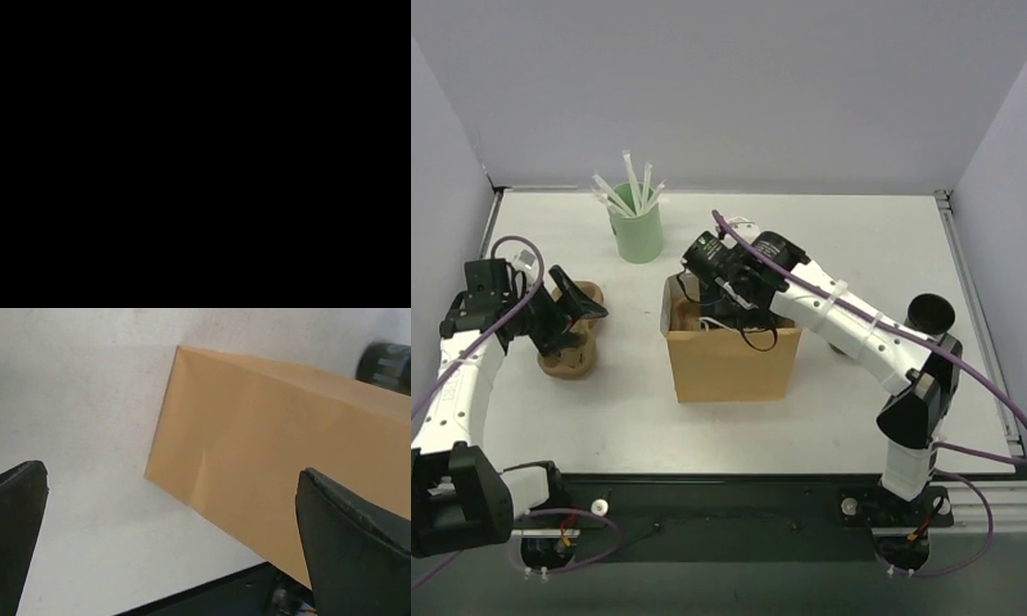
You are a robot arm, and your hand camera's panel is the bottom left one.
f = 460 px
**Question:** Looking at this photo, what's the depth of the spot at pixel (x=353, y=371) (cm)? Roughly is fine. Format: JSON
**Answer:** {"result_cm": 57}

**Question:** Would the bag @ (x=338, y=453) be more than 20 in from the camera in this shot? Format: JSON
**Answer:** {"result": false}

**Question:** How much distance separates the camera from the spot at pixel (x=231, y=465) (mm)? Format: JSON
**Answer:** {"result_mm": 312}

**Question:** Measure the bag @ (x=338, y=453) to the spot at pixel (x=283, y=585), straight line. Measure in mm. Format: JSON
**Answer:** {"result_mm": 446}

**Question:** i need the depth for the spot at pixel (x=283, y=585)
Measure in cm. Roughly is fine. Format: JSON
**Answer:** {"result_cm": 67}

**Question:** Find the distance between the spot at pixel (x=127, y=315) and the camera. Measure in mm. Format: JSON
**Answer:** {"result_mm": 298}

